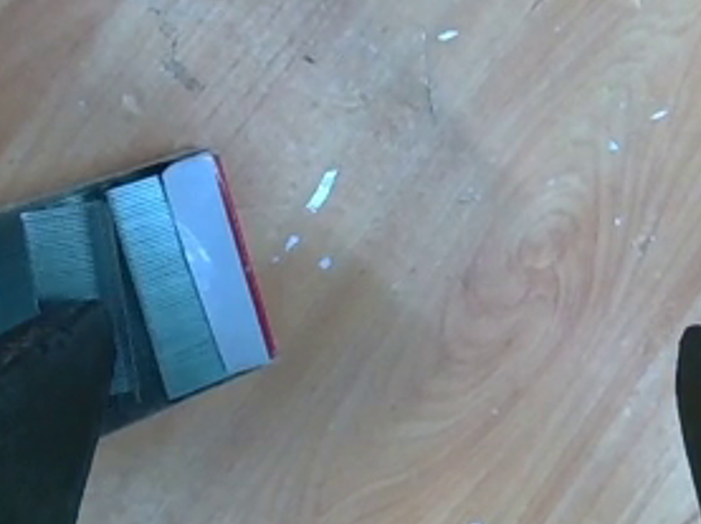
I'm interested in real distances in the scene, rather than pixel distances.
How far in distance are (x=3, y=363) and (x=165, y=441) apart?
2.40 inches

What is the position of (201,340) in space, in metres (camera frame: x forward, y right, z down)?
(0.164, -0.024, 0.013)

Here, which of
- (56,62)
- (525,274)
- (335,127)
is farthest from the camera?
(525,274)

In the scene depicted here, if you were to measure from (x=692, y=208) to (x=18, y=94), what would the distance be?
0.143 m

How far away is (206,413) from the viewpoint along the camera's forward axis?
0.583 feet

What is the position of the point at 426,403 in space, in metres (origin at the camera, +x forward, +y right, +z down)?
(0.196, 0.015, 0.028)

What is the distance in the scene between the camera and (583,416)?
213mm

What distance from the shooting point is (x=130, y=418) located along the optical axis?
0.162 m

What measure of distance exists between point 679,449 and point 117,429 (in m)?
0.131

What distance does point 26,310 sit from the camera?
0.155 metres

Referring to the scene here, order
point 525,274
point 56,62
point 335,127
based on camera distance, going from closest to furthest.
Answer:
1. point 56,62
2. point 335,127
3. point 525,274

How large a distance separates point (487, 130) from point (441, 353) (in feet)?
0.146

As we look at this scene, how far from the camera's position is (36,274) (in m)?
0.154

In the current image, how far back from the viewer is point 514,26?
0.626 ft

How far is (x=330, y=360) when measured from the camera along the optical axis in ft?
0.610

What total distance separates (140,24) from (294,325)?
5.9 centimetres

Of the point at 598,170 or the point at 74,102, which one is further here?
the point at 598,170

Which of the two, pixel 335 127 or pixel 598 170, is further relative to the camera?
pixel 598 170

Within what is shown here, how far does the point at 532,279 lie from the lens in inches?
7.95

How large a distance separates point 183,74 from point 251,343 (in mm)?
46

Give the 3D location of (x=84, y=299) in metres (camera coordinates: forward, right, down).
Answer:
(0.157, -0.041, 0.006)

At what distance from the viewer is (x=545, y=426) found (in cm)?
20.9
